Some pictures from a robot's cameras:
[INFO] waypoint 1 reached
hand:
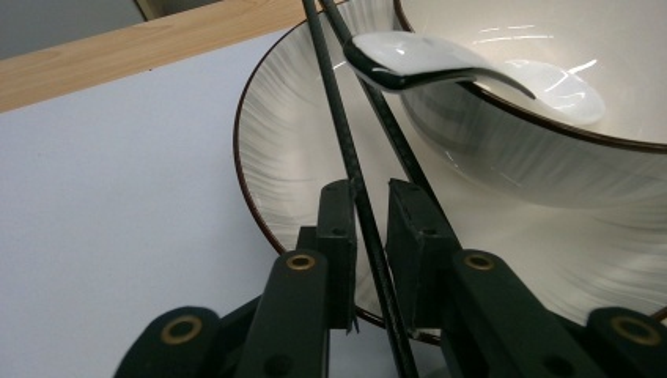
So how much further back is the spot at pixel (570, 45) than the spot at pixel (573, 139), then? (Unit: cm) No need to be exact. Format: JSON {"value_cm": 6}
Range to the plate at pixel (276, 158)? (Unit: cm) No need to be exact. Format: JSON {"value_cm": 14}
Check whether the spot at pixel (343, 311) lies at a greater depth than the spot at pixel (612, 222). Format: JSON {"value": false}
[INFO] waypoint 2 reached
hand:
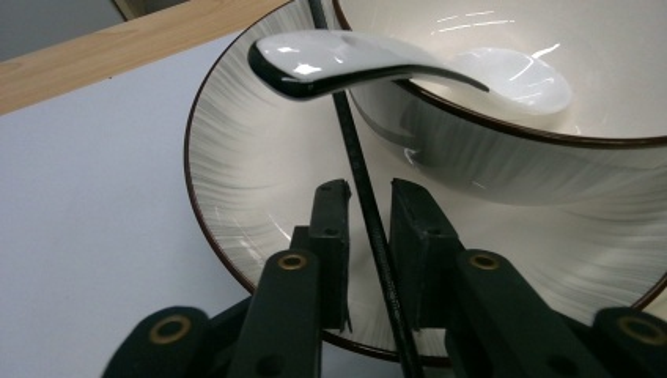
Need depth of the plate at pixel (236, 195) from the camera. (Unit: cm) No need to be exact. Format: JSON {"value_cm": 13}
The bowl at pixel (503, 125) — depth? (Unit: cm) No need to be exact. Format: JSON {"value_cm": 7}
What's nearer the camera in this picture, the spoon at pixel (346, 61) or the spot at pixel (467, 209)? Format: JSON {"value": "spoon at pixel (346, 61)"}
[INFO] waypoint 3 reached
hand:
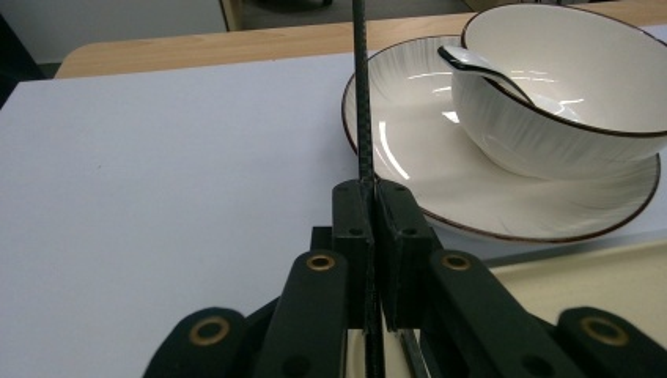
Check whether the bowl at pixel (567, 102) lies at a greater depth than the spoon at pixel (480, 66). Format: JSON {"value": true}
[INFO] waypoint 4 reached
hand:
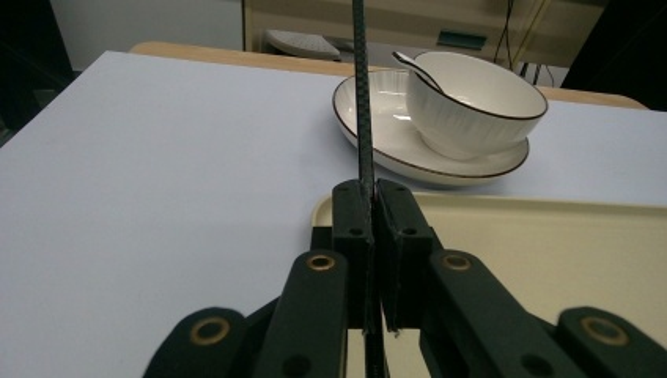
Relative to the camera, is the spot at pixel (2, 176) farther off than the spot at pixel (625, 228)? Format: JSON {"value": false}
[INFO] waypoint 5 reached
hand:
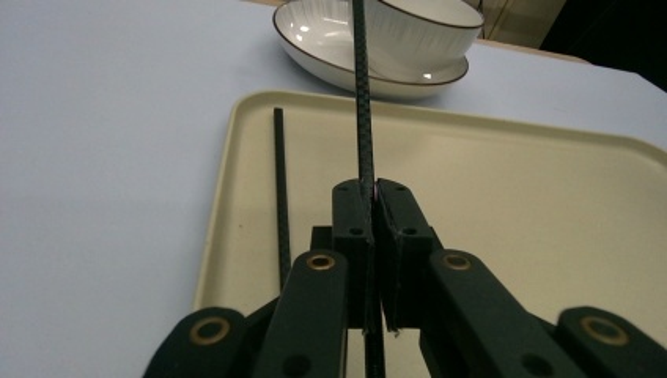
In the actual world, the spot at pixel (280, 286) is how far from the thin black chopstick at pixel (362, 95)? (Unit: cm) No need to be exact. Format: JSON {"value_cm": 8}
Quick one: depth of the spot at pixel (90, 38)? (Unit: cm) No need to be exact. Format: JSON {"value_cm": 27}
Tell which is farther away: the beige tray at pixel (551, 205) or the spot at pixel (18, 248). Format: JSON {"value": "beige tray at pixel (551, 205)"}
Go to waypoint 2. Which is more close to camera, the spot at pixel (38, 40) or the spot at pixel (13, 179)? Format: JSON {"value": "spot at pixel (13, 179)"}
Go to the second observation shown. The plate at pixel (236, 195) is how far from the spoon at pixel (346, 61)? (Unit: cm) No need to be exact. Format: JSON {"value_cm": 8}
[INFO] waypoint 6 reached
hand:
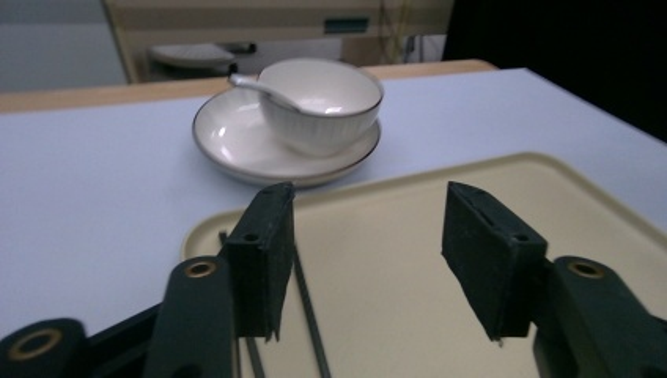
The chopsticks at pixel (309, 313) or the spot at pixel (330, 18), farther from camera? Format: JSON {"value": "spot at pixel (330, 18)"}
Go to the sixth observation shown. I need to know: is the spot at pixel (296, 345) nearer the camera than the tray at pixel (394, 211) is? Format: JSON {"value": true}
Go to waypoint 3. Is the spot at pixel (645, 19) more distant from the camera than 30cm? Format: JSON {"value": true}
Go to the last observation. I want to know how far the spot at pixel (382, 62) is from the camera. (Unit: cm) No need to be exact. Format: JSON {"value_cm": 166}
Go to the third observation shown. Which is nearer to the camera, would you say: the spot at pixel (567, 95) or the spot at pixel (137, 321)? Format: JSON {"value": "spot at pixel (137, 321)"}
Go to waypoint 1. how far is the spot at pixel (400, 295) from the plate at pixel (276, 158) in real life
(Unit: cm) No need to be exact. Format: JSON {"value_cm": 8}
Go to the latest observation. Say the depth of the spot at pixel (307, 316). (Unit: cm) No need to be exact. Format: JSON {"value_cm": 21}
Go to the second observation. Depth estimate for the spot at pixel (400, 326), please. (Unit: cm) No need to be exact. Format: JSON {"value_cm": 8}
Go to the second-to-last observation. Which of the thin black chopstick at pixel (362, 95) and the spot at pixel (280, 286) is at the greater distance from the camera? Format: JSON {"value": "spot at pixel (280, 286)"}
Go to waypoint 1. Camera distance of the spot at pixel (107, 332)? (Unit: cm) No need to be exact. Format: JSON {"value_cm": 13}
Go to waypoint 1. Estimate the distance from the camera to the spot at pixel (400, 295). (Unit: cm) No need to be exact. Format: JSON {"value_cm": 8}
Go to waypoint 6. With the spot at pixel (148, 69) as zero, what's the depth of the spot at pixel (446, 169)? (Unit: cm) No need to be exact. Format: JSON {"value_cm": -140}
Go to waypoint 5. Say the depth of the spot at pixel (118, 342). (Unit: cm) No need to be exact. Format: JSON {"value_cm": 12}
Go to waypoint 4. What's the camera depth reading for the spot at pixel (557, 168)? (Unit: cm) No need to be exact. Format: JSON {"value_cm": 34}
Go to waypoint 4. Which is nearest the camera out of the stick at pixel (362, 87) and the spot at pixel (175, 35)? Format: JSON {"value": "stick at pixel (362, 87)"}
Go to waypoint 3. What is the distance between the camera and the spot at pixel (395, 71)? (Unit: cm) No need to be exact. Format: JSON {"value_cm": 25}
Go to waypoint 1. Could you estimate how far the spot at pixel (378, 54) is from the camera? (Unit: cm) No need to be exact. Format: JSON {"value_cm": 6}
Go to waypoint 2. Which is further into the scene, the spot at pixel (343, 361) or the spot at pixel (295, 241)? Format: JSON {"value": "spot at pixel (343, 361)"}
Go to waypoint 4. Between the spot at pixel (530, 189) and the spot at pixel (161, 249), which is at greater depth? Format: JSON {"value": "spot at pixel (530, 189)"}
